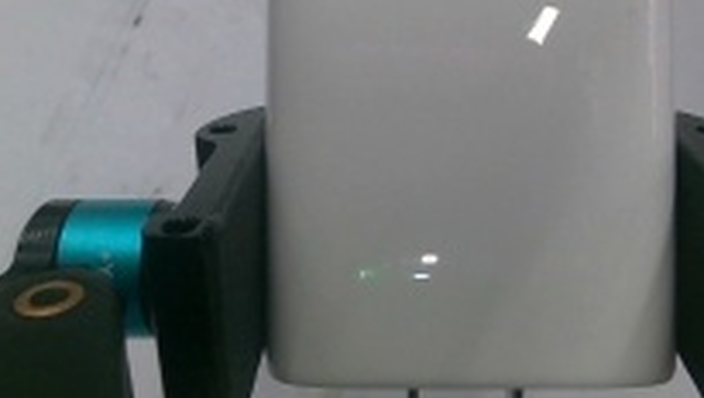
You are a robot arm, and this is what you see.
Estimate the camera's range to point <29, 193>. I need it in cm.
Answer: 27.8 centimetres.
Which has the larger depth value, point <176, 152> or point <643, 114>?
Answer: Point <176, 152>.
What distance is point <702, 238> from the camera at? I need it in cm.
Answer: 8.1 centimetres.
